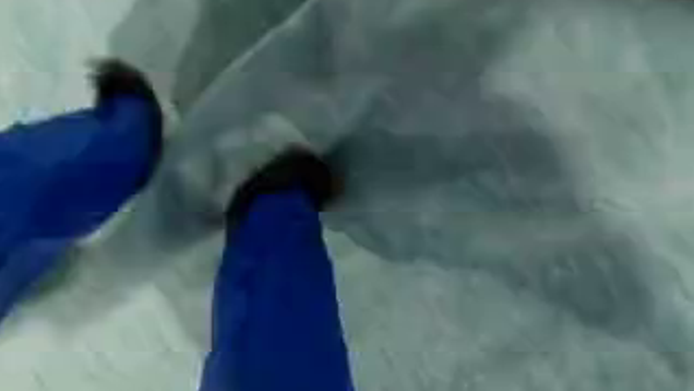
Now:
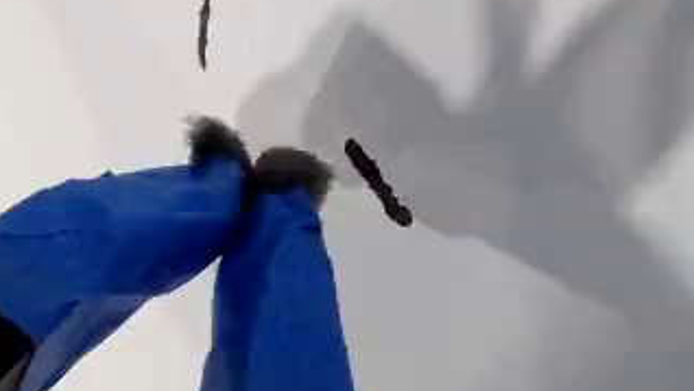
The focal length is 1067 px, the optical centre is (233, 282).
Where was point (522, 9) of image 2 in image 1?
out of view
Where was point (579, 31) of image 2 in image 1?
out of view
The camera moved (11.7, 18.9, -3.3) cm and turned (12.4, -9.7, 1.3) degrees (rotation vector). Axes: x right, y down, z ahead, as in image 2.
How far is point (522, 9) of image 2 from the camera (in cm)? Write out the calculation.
Match in image 1: out of view, so can't triangulate
Estimated depth ≈ 15.1 cm
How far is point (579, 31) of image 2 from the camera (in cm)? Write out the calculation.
Match in image 1: out of view, so can't triangulate
Estimated depth ≈ 14.7 cm
